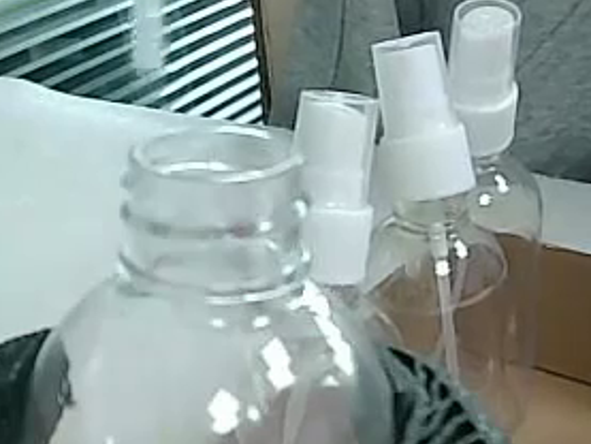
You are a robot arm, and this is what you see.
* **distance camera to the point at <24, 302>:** 464 mm.
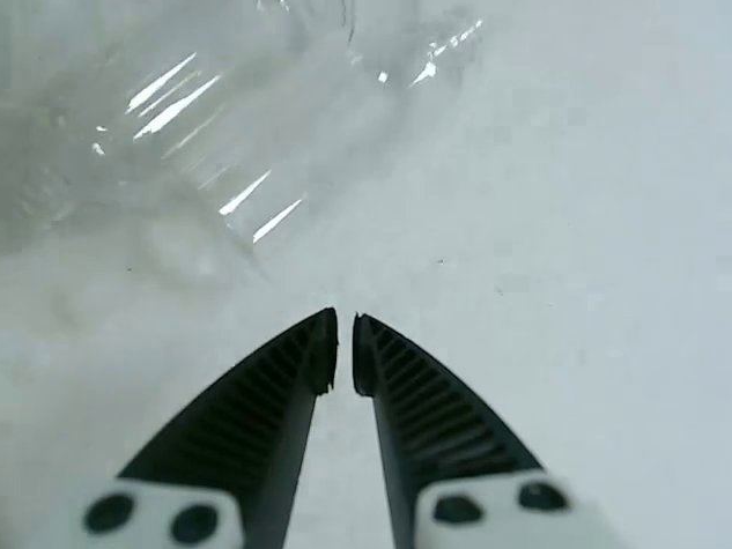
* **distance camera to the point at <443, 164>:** 218 mm.
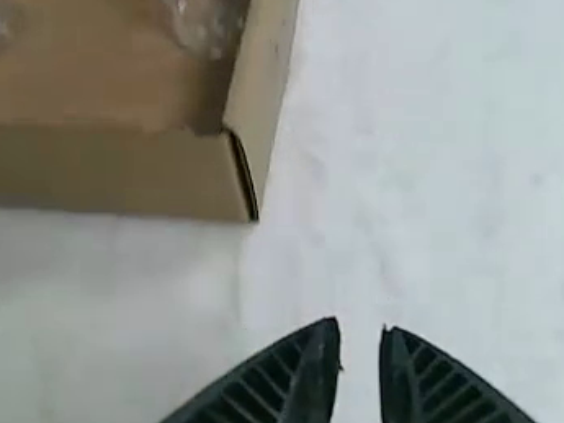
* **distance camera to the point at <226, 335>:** 238 mm.
